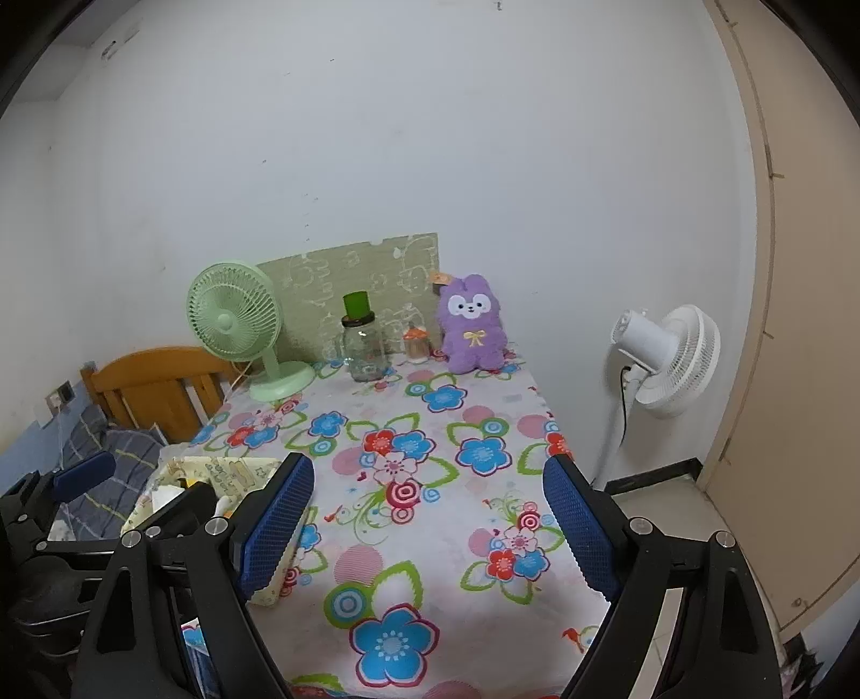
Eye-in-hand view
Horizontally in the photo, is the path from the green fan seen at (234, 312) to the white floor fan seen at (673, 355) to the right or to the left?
right

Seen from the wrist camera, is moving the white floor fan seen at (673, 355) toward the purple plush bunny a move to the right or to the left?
left

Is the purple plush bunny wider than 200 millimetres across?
no

